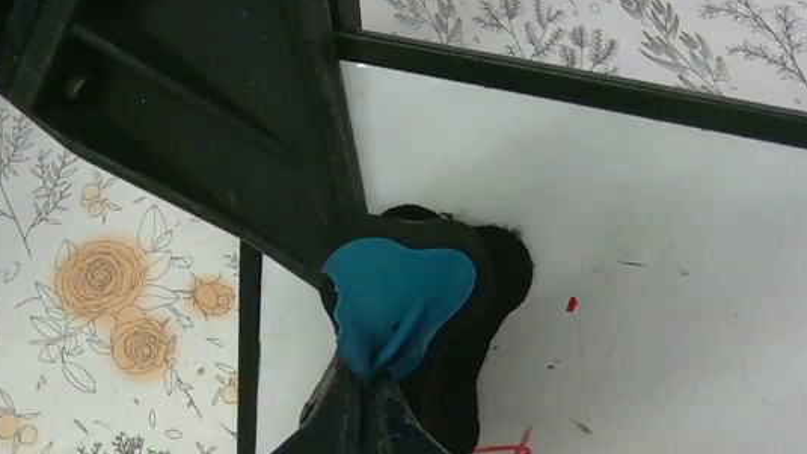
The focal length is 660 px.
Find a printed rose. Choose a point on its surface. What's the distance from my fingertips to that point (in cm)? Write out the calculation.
Where the fingertips would meet: at (365, 381), depth ≈ 14.9 cm
Printed rose: at (144, 349), depth ≈ 29.7 cm
Forward = object depth - fingertip depth = 29.7 - 14.9 = 14.8 cm
Right of the fingertips ≈ -10.2 cm
Down from the fingertips ≈ 0.3 cm
Straight-line distance = √(forward² + right² + down²) = √(14.8² + (-10.2)² + 0.3²) = 18.0 cm
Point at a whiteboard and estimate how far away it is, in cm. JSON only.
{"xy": [747, 350], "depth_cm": 14.1}
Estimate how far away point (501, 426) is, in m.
0.167
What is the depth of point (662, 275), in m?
0.138
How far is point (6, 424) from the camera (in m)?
0.285
